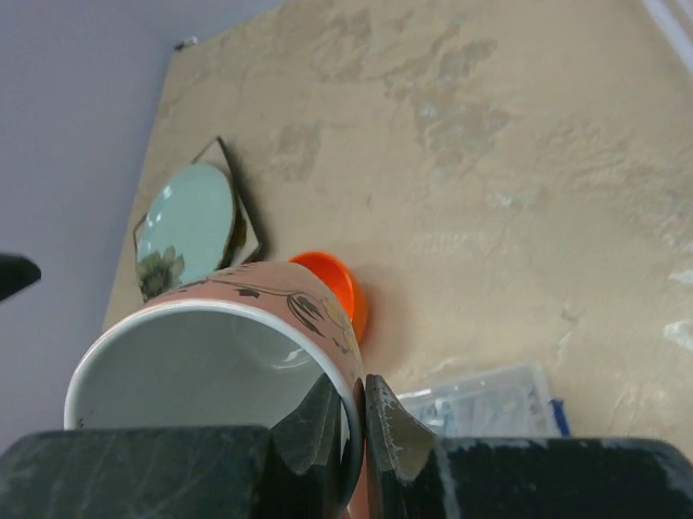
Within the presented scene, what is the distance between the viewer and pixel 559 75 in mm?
400

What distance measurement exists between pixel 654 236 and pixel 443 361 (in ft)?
0.607

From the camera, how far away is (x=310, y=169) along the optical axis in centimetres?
55.5

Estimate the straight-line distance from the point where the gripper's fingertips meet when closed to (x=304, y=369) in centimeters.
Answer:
5.6

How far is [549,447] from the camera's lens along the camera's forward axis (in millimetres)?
33

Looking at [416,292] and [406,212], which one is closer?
[416,292]

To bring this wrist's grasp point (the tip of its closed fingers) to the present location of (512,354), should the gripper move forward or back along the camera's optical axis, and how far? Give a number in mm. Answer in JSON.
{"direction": "forward", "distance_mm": 217}

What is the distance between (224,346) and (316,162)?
15.52 inches

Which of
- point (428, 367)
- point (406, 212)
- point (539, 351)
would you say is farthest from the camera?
point (406, 212)

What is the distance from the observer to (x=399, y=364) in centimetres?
41.7

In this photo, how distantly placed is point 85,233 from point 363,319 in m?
0.543

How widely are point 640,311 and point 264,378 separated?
10.63 inches

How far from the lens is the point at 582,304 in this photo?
34.1 centimetres

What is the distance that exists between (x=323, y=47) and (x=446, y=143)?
0.252 meters

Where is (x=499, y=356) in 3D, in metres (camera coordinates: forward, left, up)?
(0.367, -0.121, -0.077)

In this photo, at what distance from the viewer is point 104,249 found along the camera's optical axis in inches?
30.11

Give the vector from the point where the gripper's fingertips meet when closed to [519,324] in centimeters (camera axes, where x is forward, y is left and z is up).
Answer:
(21.9, -13.4, -1.4)

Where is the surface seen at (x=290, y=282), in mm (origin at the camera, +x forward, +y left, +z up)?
(146, 17, -7)

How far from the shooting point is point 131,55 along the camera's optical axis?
810mm

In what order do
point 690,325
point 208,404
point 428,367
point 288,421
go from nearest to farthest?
point 288,421, point 208,404, point 690,325, point 428,367

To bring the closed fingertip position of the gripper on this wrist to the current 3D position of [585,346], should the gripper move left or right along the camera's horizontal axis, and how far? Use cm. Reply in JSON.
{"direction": "right", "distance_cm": 17.1}

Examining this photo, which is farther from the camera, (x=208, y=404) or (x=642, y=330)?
(x=642, y=330)

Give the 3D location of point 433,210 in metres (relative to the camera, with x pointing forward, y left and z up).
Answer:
(0.439, -0.082, 0.046)

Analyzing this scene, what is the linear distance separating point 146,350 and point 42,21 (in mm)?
773

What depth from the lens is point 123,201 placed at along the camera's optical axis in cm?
79.3

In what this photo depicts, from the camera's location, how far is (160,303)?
12.4cm

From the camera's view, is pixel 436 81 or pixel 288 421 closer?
pixel 288 421
